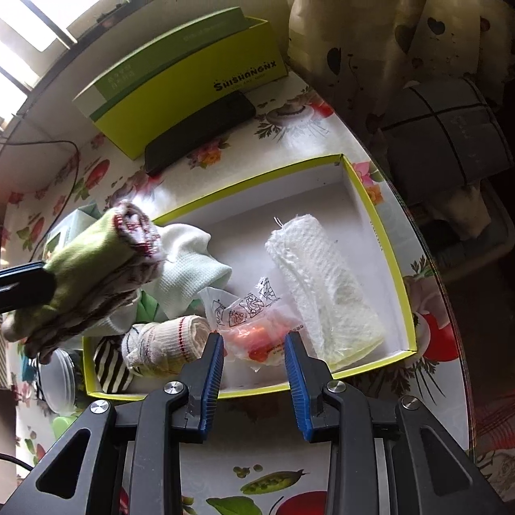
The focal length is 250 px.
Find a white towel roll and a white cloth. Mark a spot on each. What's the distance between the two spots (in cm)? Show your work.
White towel roll: at (321, 292), depth: about 15.3 cm
White cloth: at (192, 263), depth: about 18.3 cm
Gap across the image: about 9.1 cm
Depth gap = 18.3 - 15.3 = 3.0 cm
Straight-line distance = sqrt(gap across the image^2 + depth gap^2) = sqrt(9.1^2 + 3.0^2) = 9.6 cm
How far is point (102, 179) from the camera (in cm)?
35.2
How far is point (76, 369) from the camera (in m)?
0.19
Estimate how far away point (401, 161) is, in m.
0.36
